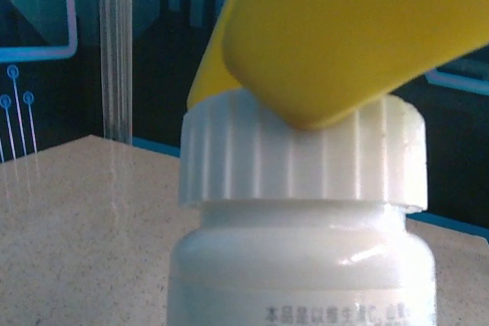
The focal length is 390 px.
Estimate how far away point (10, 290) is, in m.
0.341
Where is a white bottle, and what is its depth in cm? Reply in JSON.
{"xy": [301, 321], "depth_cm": 4.4}
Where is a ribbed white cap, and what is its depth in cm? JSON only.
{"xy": [240, 153], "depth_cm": 4.9}
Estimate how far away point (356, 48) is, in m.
0.042
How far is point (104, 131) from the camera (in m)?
0.745
